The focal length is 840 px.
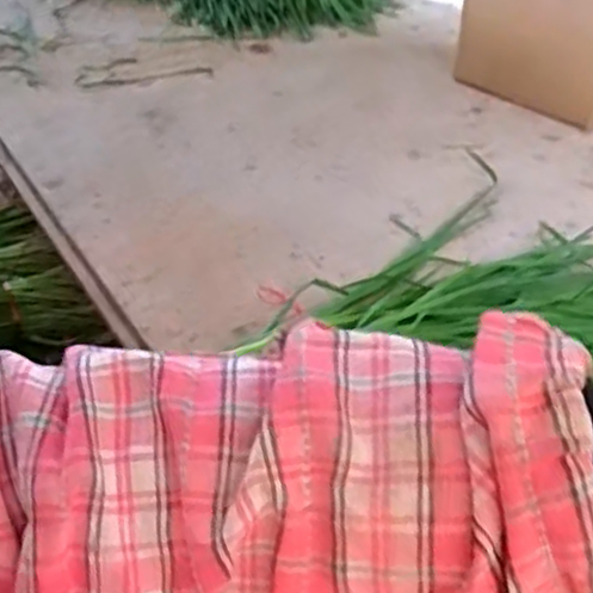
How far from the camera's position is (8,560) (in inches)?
9.29

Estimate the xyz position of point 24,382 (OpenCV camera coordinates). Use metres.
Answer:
(-0.084, 0.026, 0.251)

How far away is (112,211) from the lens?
3.089 ft

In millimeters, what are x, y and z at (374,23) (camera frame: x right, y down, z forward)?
(125, -452, 1445)

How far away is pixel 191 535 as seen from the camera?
227 mm

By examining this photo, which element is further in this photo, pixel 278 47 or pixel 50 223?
pixel 278 47

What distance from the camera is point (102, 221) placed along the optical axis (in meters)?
0.934

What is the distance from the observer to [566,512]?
8.24 inches

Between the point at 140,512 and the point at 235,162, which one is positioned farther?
the point at 235,162

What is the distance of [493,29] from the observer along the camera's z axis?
3.809ft

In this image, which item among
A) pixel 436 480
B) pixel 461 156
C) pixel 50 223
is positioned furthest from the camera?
pixel 461 156

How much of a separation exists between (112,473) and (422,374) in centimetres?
9.4

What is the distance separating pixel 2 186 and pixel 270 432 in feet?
4.904

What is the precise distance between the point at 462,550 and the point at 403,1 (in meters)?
1.419

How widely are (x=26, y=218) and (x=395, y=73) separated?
586 mm

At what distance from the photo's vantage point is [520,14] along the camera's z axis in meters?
1.121

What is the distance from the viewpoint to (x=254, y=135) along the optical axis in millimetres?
1059

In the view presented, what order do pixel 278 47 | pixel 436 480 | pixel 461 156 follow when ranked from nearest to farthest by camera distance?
pixel 436 480 < pixel 461 156 < pixel 278 47

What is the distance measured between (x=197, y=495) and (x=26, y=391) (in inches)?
2.52

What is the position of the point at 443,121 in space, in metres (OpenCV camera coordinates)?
(0.189, -0.229, 1.143)

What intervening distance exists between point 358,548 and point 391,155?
855 millimetres

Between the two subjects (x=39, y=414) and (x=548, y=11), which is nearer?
(x=39, y=414)

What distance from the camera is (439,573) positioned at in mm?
222
